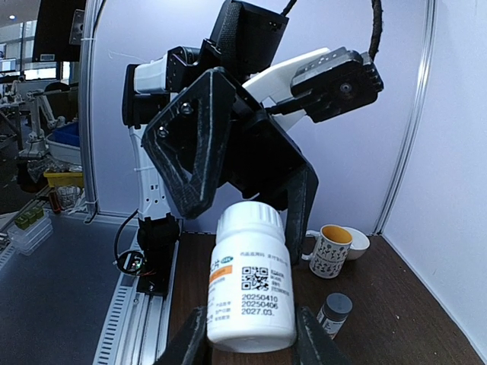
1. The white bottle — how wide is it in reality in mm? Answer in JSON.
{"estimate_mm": 29}
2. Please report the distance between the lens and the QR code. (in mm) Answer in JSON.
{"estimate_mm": 82}
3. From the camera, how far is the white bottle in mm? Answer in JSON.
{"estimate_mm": 76}
